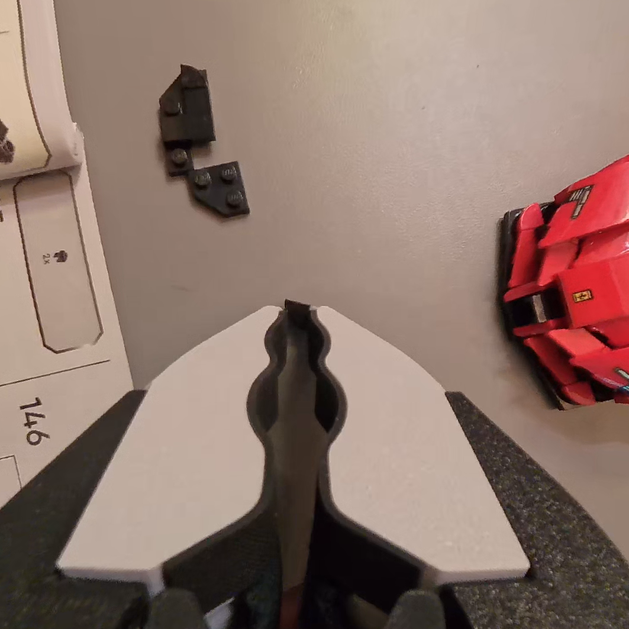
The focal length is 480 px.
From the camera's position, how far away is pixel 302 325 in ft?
0.480

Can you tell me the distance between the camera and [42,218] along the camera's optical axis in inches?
5.61

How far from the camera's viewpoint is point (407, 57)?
0.537ft

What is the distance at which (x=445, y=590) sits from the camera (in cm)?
6.1

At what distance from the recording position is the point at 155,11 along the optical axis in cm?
15.9

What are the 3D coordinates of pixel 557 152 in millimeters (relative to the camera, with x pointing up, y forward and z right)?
(52, 162, 80)

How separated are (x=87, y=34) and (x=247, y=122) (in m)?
0.058

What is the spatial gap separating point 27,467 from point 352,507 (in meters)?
0.109

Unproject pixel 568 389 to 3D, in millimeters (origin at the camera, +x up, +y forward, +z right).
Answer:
(-23, 142, 75)

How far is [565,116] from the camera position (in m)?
0.165

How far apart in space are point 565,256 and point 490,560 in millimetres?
102

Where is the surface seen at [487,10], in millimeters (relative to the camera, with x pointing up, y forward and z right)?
(101, 168, 58)

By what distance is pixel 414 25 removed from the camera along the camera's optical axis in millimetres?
166

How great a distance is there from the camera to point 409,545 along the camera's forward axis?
0.215ft

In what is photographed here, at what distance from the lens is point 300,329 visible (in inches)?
5.79
